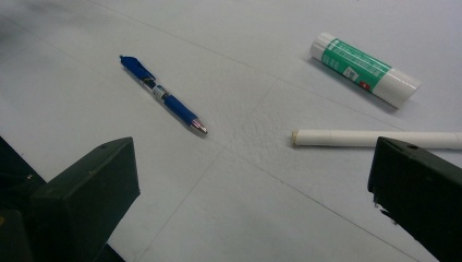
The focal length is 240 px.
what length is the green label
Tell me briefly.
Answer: From one end to the other, the green label is roughly 0.055 m.
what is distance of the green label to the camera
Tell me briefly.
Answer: From the viewpoint of this photo, the green label is 0.208 m away.
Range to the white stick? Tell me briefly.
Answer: The white stick has a depth from the camera of 0.190 m.
